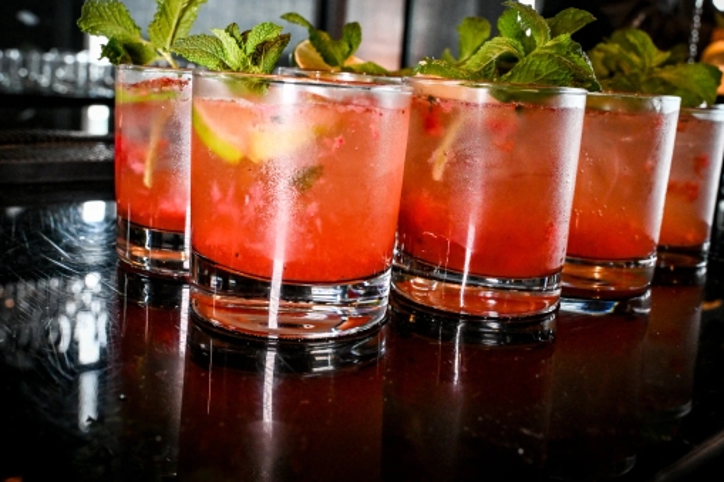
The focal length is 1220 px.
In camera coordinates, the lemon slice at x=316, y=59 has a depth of 615 millimeters.
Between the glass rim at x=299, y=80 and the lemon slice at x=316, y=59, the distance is 159 millimeters.
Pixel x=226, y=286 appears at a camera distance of 470 millimeters.
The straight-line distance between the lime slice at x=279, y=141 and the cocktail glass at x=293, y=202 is 24 millimeters.
